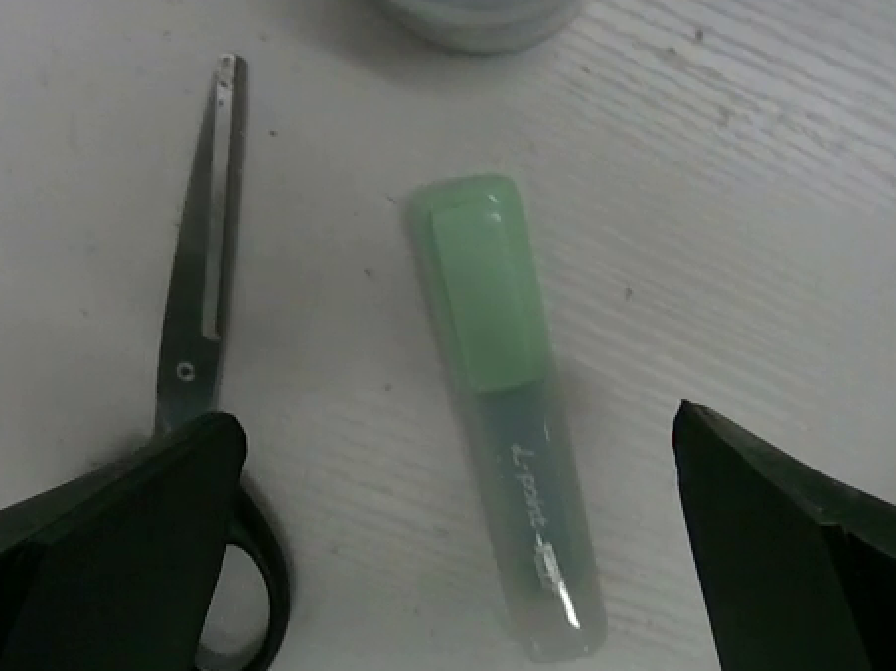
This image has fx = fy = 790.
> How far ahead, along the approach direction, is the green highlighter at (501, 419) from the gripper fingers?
About 1.5 cm
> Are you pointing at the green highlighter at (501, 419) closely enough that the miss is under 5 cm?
Yes
